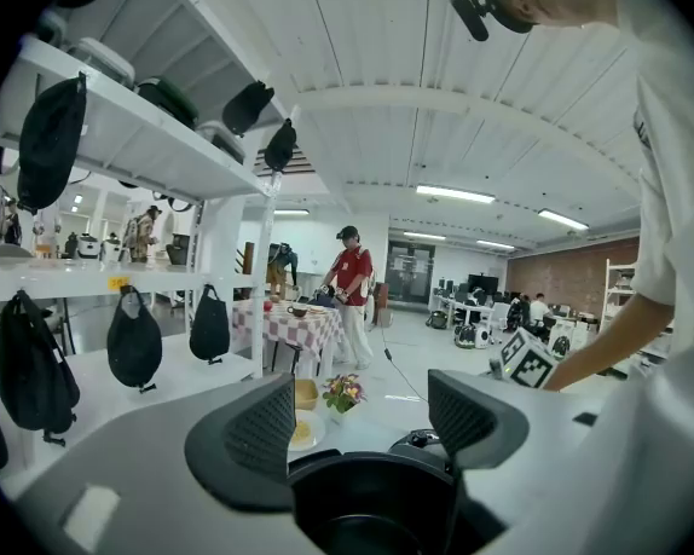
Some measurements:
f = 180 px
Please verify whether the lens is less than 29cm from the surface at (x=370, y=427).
no
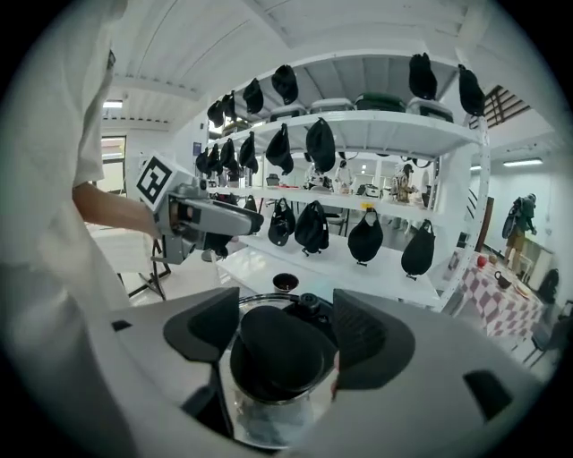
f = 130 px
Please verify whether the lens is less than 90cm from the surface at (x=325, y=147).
yes
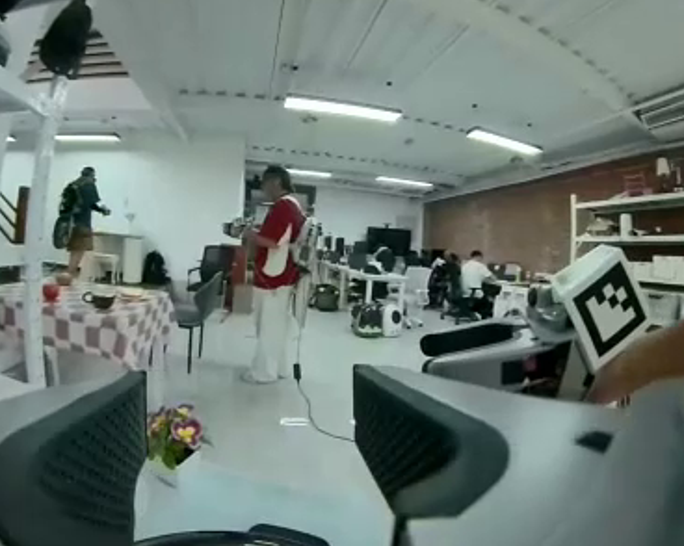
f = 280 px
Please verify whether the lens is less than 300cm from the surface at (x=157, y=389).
yes
